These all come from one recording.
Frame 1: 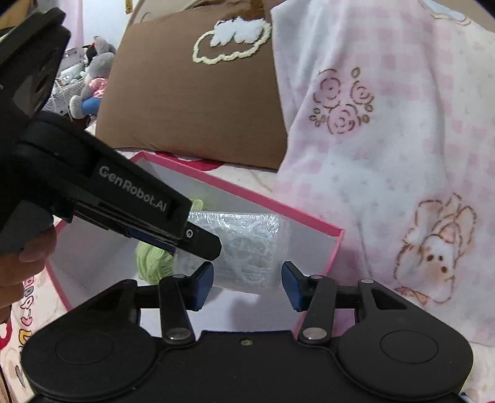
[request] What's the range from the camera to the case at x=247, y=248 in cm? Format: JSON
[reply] {"result_cm": 14.3}
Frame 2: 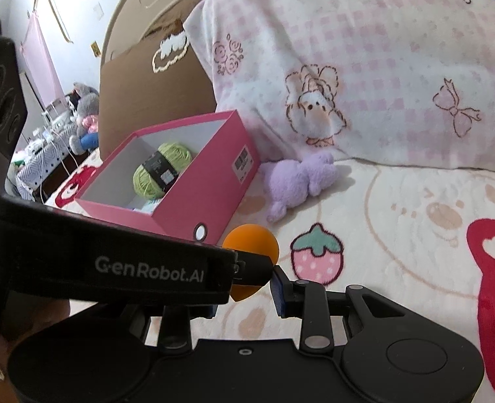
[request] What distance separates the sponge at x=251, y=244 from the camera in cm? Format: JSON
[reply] {"result_cm": 14.3}
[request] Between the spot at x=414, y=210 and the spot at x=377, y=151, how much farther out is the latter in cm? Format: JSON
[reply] {"result_cm": 6.0}
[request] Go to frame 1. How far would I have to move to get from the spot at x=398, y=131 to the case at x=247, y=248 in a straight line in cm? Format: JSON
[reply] {"result_cm": 17.8}
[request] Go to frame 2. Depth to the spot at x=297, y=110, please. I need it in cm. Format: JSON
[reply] {"result_cm": 33.4}
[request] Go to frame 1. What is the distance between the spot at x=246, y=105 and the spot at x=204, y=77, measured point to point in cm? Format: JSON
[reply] {"result_cm": 9.6}
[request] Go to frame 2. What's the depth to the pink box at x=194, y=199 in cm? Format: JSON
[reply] {"result_cm": 28.5}
